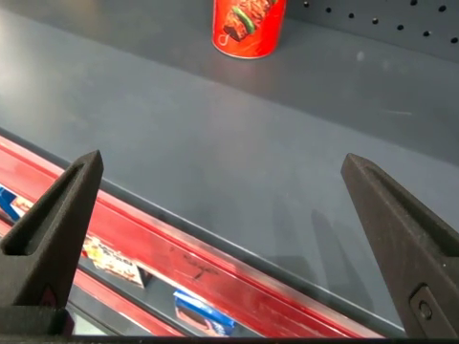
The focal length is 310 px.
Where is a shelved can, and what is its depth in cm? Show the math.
Position in the image: (247, 22)
Edges: (212, 29), (280, 29)
Size in pixels = 280 − 212 = 68 px
Real size ≈ 6.7 cm
Distance from the camera = focal length × real size / size in pixels = 310 × 6.7 / 68 = 30.5 cm
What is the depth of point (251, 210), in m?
0.213
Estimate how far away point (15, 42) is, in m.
0.337
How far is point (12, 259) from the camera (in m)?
0.074
